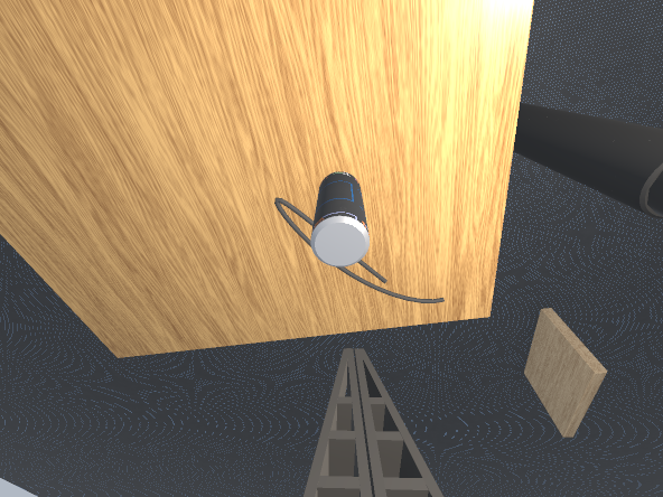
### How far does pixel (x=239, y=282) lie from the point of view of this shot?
approximately 449 millimeters

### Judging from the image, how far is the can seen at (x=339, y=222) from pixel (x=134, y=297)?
approximately 426 millimeters

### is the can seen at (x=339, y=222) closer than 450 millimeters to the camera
yes

